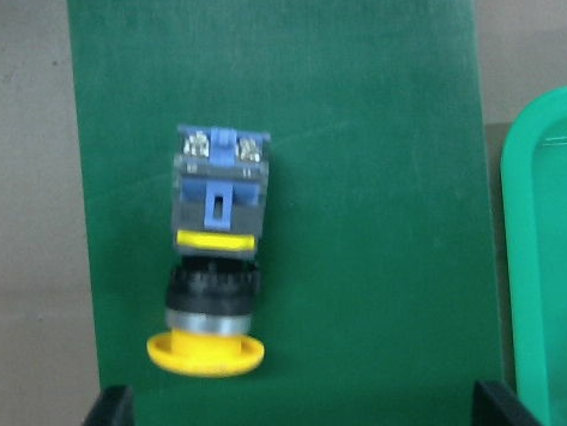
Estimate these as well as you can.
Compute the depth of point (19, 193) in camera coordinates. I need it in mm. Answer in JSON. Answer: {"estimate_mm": 265}
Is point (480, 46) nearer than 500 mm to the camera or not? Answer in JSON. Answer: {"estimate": true}
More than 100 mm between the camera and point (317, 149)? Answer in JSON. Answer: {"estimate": true}
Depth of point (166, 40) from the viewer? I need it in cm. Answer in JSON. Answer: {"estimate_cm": 19.5}
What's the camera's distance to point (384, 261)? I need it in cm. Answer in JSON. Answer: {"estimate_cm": 20.6}
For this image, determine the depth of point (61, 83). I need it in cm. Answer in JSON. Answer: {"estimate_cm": 26.4}
